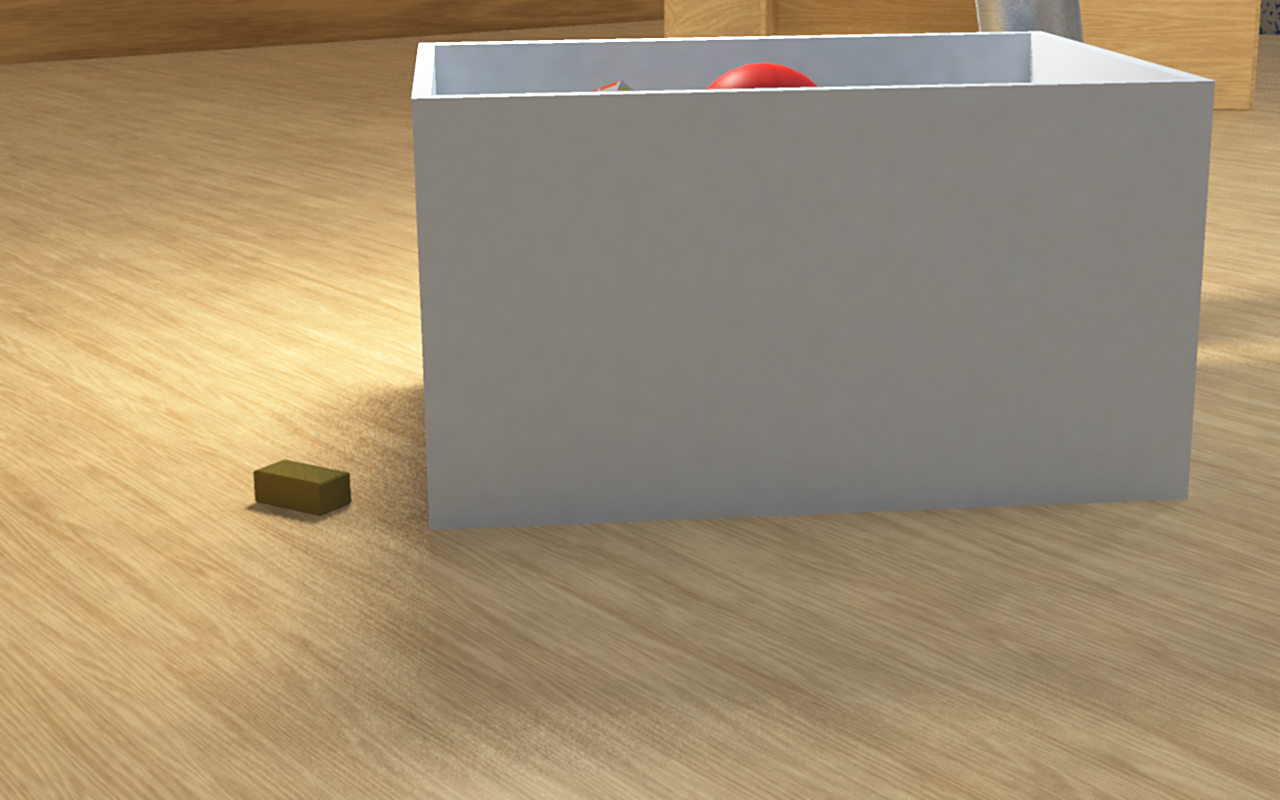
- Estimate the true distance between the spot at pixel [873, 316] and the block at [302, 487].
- About 31.0 centimetres.
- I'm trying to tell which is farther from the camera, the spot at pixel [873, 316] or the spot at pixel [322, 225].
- The spot at pixel [322, 225].
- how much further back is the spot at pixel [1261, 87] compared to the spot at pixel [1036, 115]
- About 189.4 centimetres.
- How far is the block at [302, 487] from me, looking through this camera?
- About 103.5 centimetres.
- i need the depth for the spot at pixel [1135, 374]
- About 102.4 centimetres.
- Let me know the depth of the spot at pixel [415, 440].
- About 116.7 centimetres.
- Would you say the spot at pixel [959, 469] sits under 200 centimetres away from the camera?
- Yes.
